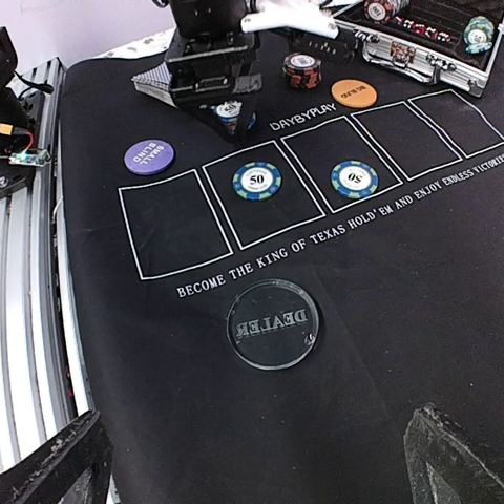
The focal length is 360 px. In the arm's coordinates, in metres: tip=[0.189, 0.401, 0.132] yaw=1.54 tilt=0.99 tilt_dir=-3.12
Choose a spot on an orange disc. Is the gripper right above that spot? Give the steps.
Orange disc: at (354, 95)
Where the gripper would land: (277, 442)
Offset right in the picture ≈ 0.098 m
Offset up in the picture ≈ 0.312 m
Picture right, in the arm's axes = (cos(yaw), sin(yaw)) = (cos(1.54), sin(1.54)) = (0.031, 1.000)
Picture up, in the arm's axes = (-sin(yaw), cos(yaw)) = (-1.000, 0.031)
Move = offset right * picture right + offset up * picture up = 0.098 * (0.031, 1.000) + 0.312 * (-1.000, 0.031) = (-0.309, 0.108) m
New position = tip + move = (0.189, 0.401) + (-0.309, 0.108) = (-0.120, 0.509) m
Distance to move = sqrt((-0.309)^2 + 0.108^2) = 0.327 m
Lined up (within 0.02 m)? 0.327 >= 0.02, so no
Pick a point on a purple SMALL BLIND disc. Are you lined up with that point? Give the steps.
Purple SMALL BLIND disc: at (149, 156)
Where the gripper would land: (277, 442)
Offset right in the picture ≈ -0.105 m
Offset up in the picture ≈ 0.238 m
Picture right, in the arm's axes = (cos(yaw), sin(yaw)) = (cos(1.54), sin(1.54)) = (0.031, 1.000)
Picture up, in the arm's axes = (-sin(yaw), cos(yaw)) = (-1.000, 0.031)
Move = offset right * picture right + offset up * picture up = -0.105 * (0.031, 1.000) + 0.238 * (-1.000, 0.031) = (-0.241, -0.098) m
New position = tip + move = (0.189, 0.401) + (-0.241, -0.098) = (-0.052, 0.303) m
Distance to move = sqrt((-0.241)^2 + (-0.098)^2) = 0.260 m
Lined up (within 0.02 m)? 0.260 >= 0.02, so no
